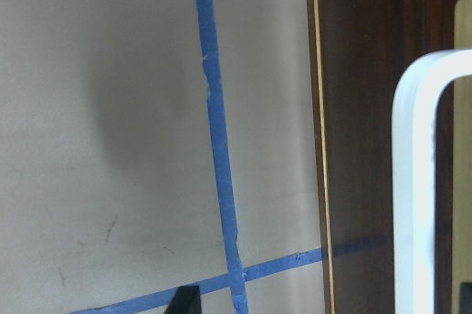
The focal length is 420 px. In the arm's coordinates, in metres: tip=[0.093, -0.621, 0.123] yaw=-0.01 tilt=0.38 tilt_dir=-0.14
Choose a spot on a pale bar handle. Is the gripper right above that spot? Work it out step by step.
Pale bar handle: at (415, 195)
Going straight down, the gripper lands at: (244, 201)
Error right in the image ≈ 0.015 m
Error up in the image ≈ 0.045 m
Image right, in the arm's axes = (cos(yaw), sin(yaw)) = (cos(-0.01), sin(-0.01)) = (1.000, -0.010)
Image up, in the arm's axes = (-sin(yaw), cos(yaw)) = (0.010, 1.000)
Move = error right × image right + error up × image up = 0.015 × (1.000, -0.010) + 0.045 × (0.010, 1.000) = (0.015, 0.045) m
Target = tip + move = (0.093, -0.621) + (0.015, 0.045) = (0.108, -0.576) m
Distance to move = √(0.015² + 0.045²) = 0.047 m
Lined up (within 0.02 m)? 0.047 ≥ 0.02, so no
